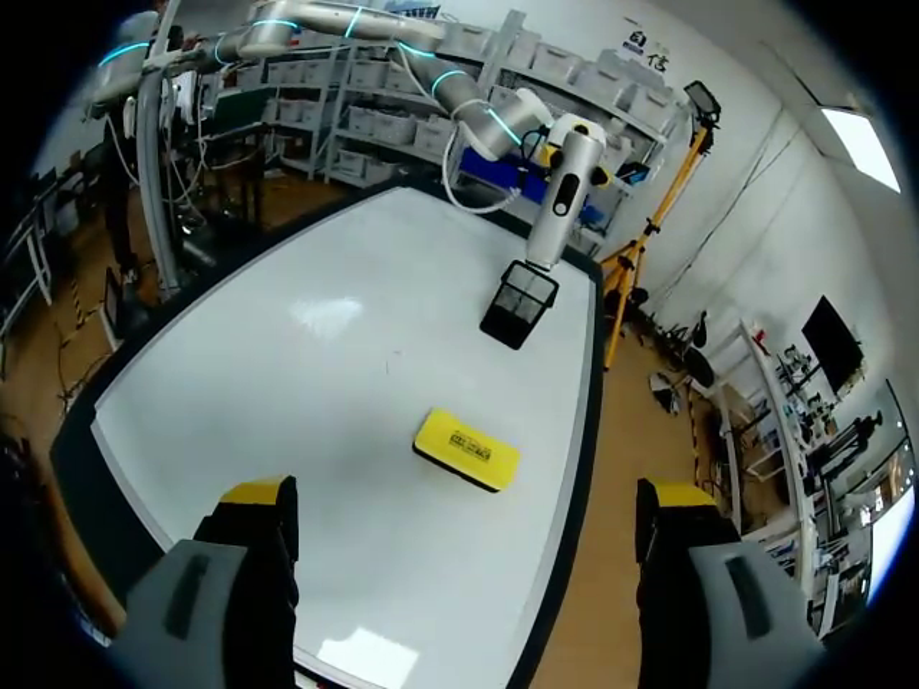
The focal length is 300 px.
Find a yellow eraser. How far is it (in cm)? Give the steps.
Location: (483, 460)
Edge pixels: (422, 427), (512, 475)
Span in the image = √((512 - 422)² + (475 - 427)²) = 102 px
Actual span ≈ 10.8 cm
Distance = focal length × actual span / span in the image = 300 × 10.8 / 102 = 31.8 cm
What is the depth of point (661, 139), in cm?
116.0
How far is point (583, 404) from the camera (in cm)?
43.1
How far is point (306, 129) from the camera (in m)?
2.04
